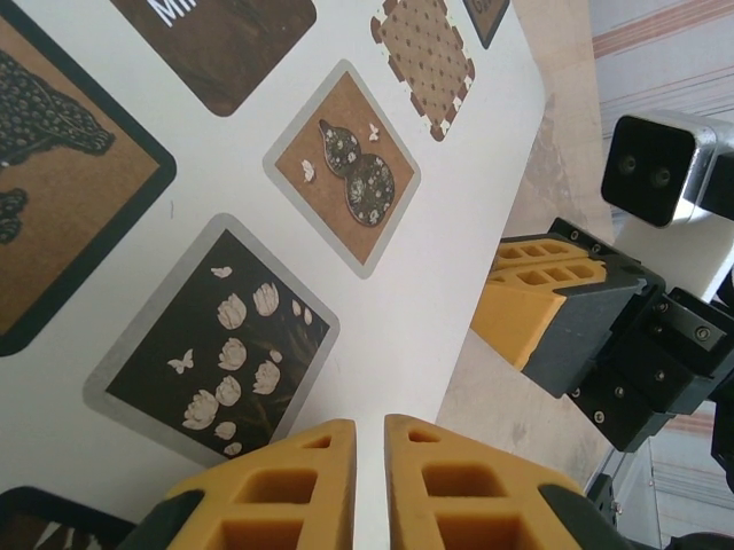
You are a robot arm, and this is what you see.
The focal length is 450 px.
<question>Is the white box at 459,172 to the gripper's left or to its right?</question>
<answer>Right.</answer>
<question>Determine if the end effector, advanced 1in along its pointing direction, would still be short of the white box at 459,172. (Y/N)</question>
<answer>Y.</answer>
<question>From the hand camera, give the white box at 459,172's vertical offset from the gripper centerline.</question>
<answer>Up by 1.5in.</answer>
